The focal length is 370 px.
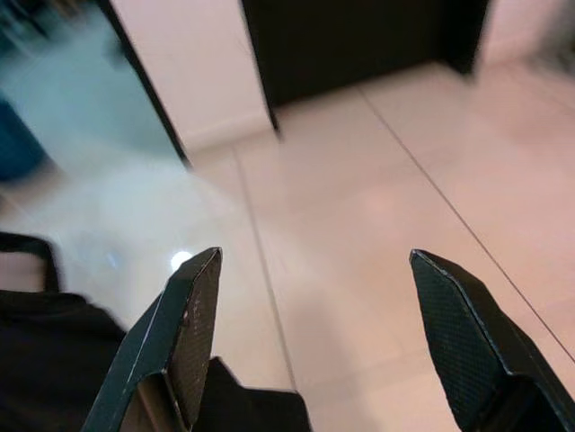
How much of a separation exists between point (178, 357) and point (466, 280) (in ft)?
0.217

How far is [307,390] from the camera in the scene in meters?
0.810

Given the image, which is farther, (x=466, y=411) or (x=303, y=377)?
(x=303, y=377)

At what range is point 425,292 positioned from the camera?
0.102 m

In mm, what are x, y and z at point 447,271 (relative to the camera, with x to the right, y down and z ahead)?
(39, 15, 89)

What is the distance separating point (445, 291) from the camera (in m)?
0.087

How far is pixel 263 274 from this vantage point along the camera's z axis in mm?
996

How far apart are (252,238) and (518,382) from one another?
102.6cm

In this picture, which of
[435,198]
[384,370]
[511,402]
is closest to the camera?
[511,402]

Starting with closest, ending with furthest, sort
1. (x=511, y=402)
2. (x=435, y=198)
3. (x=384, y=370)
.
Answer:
(x=511, y=402) < (x=384, y=370) < (x=435, y=198)

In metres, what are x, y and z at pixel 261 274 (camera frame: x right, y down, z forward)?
(-0.073, 0.176, 0.996)

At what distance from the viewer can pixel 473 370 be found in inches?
2.92

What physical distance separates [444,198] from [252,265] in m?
0.584

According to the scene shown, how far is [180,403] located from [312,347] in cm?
84.0

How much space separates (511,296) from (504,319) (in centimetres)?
92.4

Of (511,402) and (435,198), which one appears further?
(435,198)

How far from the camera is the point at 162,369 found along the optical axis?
66 mm

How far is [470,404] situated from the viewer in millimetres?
75

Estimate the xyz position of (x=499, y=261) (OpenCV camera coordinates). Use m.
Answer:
(0.525, 0.129, 0.904)

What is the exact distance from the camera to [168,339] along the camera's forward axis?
0.071 m

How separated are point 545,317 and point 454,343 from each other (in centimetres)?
92.4

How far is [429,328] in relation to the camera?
9.8 cm
